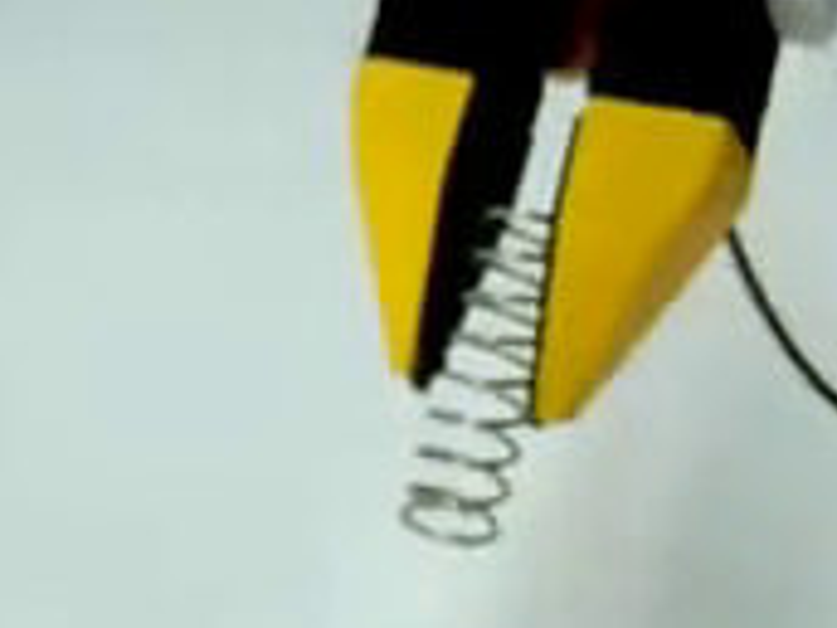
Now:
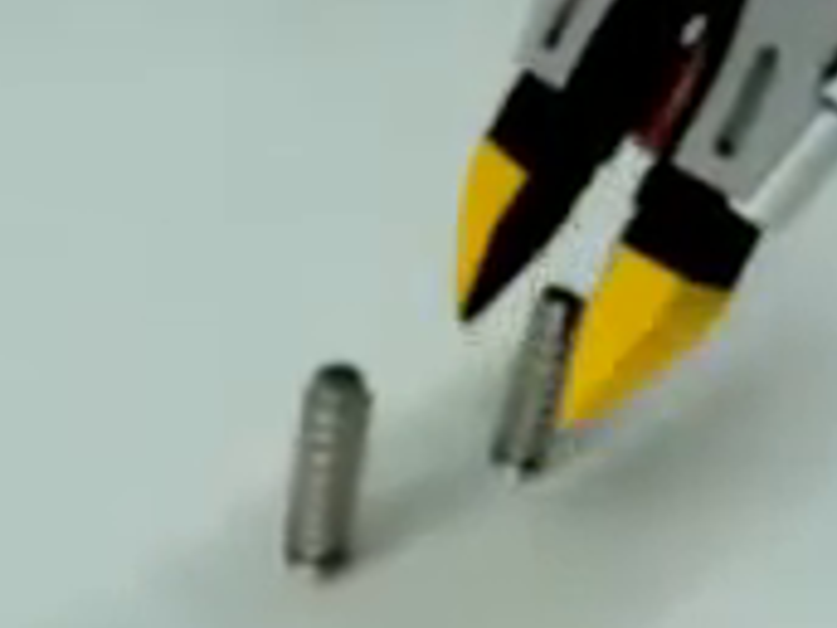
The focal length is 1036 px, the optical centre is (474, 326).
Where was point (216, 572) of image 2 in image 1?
out of view
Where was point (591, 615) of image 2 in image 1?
out of view
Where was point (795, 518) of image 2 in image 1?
out of view
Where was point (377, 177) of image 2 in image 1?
out of view
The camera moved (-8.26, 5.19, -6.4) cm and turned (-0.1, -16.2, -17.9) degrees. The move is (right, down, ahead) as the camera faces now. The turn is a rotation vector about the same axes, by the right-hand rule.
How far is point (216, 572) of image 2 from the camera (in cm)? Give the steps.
Match in image 1: out of view, so can't triangulate
Depth ≈ 23.8 cm
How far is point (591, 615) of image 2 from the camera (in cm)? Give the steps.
Match in image 1: out of view, so can't triangulate
Depth ≈ 25.1 cm
